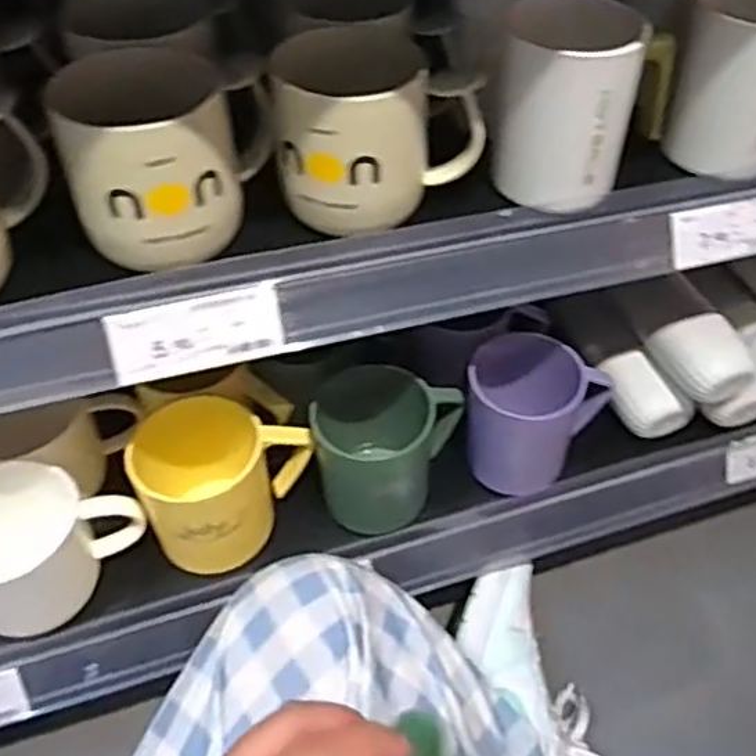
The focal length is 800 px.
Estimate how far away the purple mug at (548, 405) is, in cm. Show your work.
Edge pixels: (532, 332), (532, 494)
Real span ≈ 12.2 cm
Span in the image = 494 − 332 = 162 px
Depth = focal length × real span / span in the image = 800 × 12.2 / 162 = 60.2 cm
